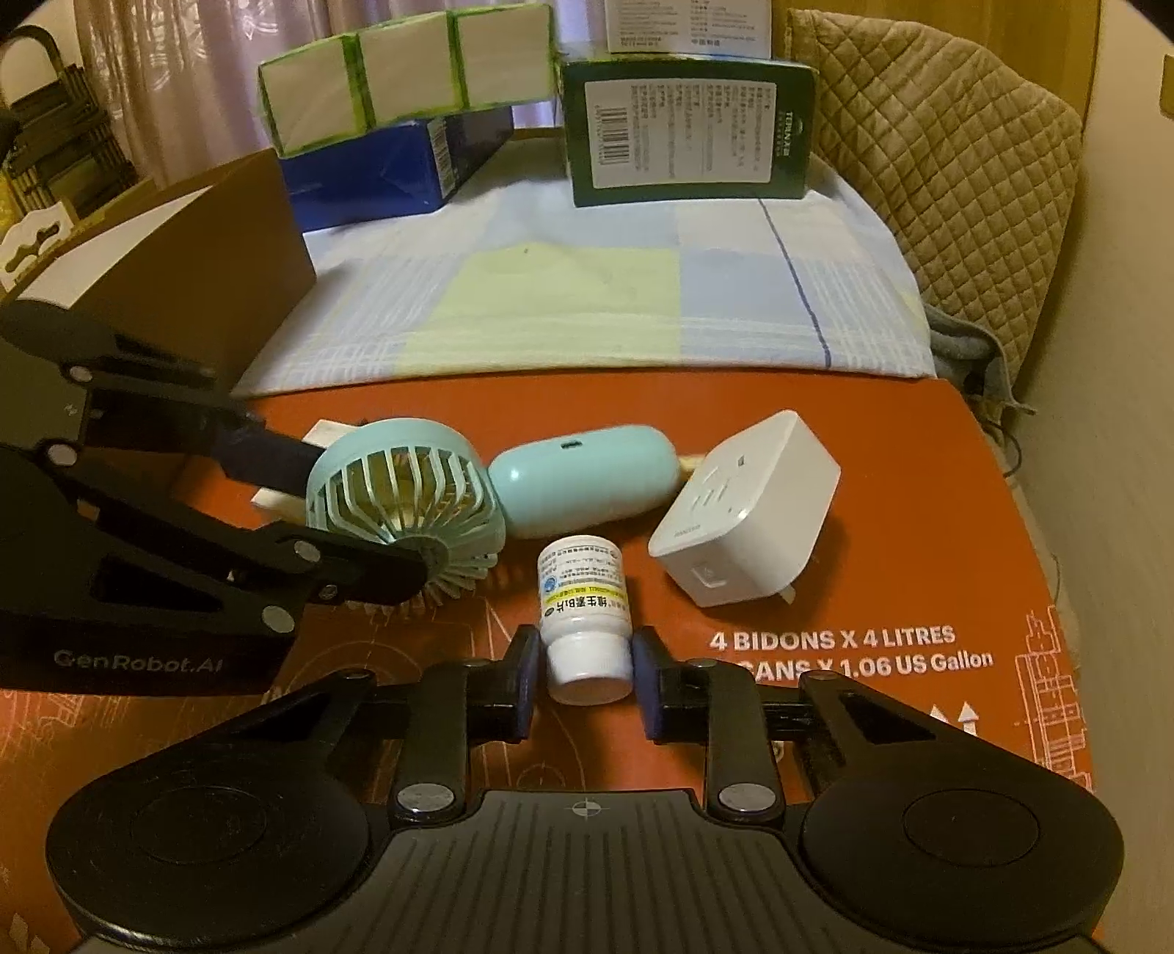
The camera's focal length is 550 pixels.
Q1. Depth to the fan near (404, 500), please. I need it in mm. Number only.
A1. 138

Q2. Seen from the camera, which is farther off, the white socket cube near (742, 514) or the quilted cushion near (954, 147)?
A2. quilted cushion

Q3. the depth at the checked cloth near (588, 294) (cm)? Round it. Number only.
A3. 28

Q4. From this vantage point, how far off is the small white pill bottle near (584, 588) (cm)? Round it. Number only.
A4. 13

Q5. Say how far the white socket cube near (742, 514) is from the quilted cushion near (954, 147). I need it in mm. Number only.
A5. 590

